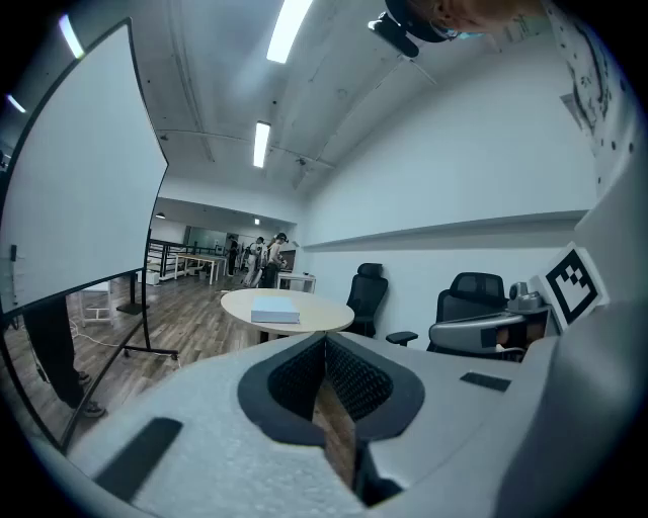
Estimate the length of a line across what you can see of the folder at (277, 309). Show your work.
Physical size ≈ 24.3 cm
Opposite edges: (251, 309), (298, 309)
Size in the image = 298 - 251 = 47 px
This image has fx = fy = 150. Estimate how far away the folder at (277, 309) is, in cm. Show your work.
Depth = focal length * physical size / size in the image = 150 * 24.3 / 47 = 77.6 cm
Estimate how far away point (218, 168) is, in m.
3.37
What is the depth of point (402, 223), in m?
1.31
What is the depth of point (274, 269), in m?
3.03
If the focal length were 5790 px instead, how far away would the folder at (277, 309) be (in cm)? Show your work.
Depth = focal length * physical size / size in the image = 5790 * 24.3 / 47 = 2993.6 cm
